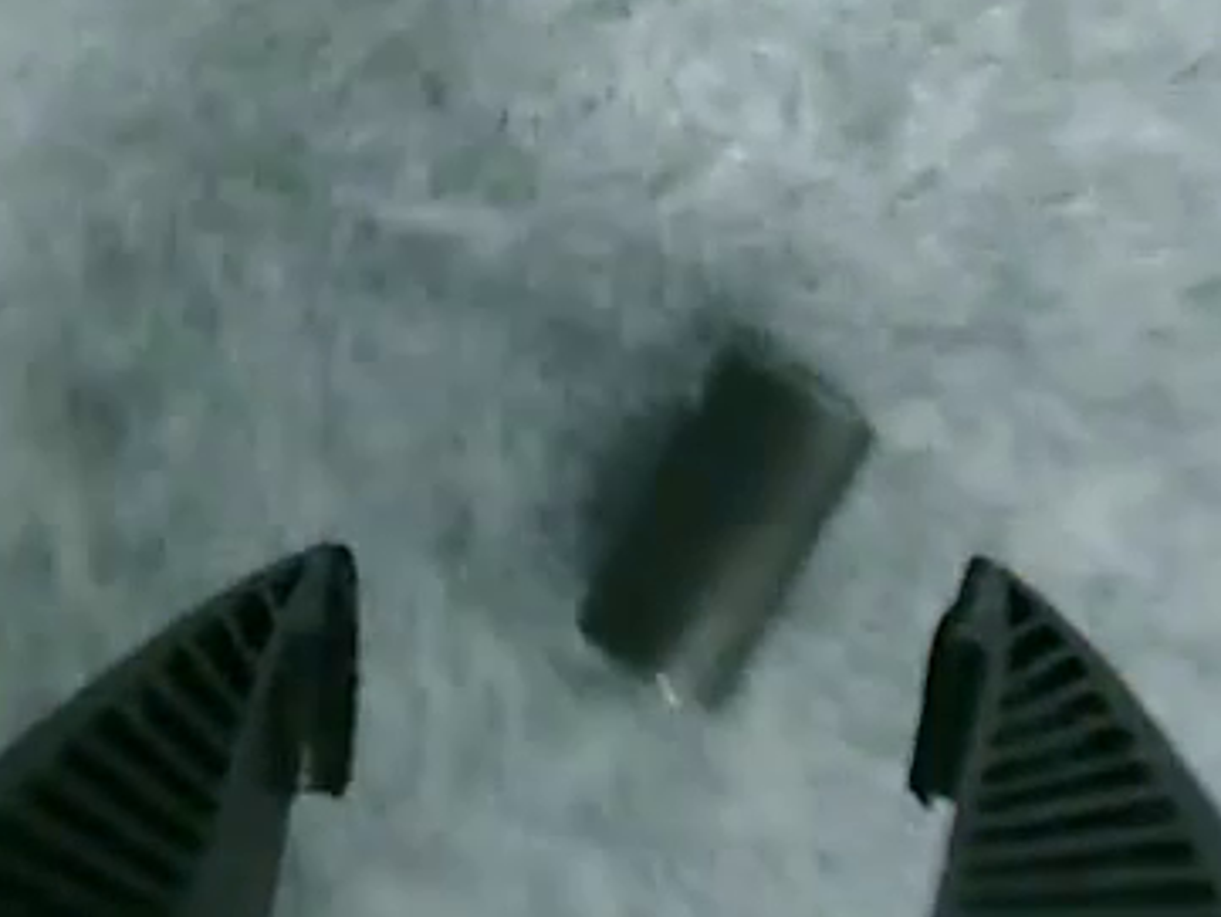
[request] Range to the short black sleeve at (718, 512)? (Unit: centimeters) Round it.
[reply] 15 centimeters from the camera.
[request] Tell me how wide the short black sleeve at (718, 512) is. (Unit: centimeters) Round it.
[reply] It's about 2 centimeters across.
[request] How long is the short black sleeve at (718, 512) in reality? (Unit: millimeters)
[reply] It's 34 millimeters long.
